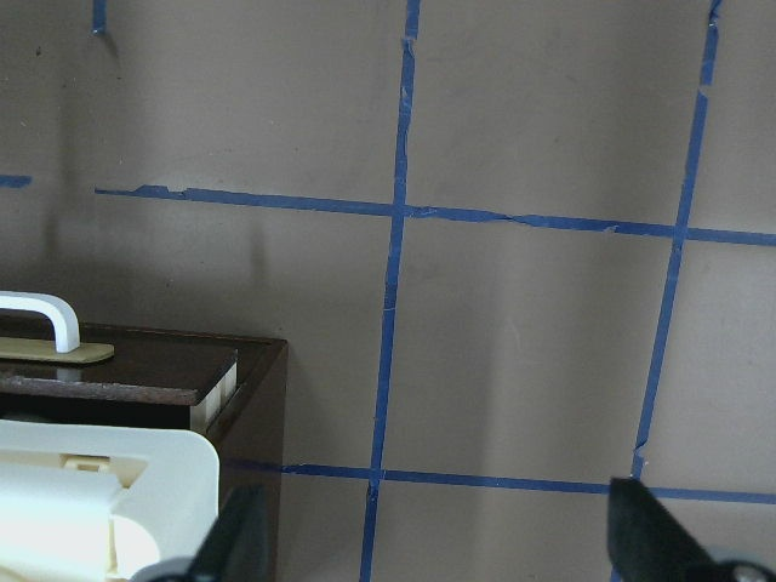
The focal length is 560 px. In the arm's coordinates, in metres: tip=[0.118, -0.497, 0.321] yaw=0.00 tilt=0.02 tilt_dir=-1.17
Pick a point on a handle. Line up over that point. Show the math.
Handle: pixel (55, 308)
Where the gripper would land: (401, 308)
Offset right in the image ≈ -0.222 m
Offset up in the image ≈ 0.026 m
Image right, in the arm's axes = (cos(yaw), sin(yaw)) = (cos(0.00), sin(0.00)) = (1.000, 0.000)
Image up, in the arm's axes = (-sin(yaw), cos(yaw)) = (0.000, 1.000)
Move = offset right × image right + offset up × image up = -0.222 × (1.000, 0.000) + 0.026 × (0.000, 1.000) = (-0.222, 0.026) m
Target = tip + move = (0.118, -0.497) + (-0.222, 0.026) = (-0.104, -0.471) m
Distance to move = √((-0.222)² + 0.026²) = 0.224 m
Lined up already (within 0.02 m)? 0.224 ≥ 0.02, so no
